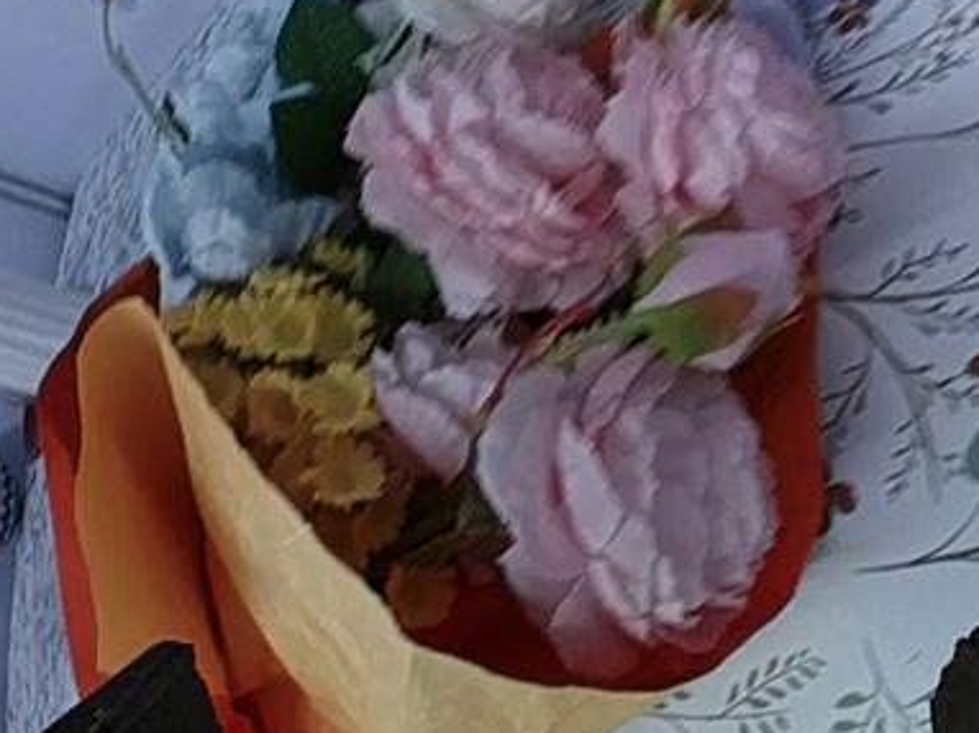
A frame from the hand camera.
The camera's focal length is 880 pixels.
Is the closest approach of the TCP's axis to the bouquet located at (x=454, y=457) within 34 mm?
No
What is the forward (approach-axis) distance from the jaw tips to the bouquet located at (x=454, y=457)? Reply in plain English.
The along-axis distance from the fingertips to the bouquet located at (x=454, y=457) works out to 0.095 m.
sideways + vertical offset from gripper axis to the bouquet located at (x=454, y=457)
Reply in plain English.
The sideways and vertical offset from the gripper's axis to the bouquet located at (x=454, y=457) is 0.026 m to the left and 0.039 m down.
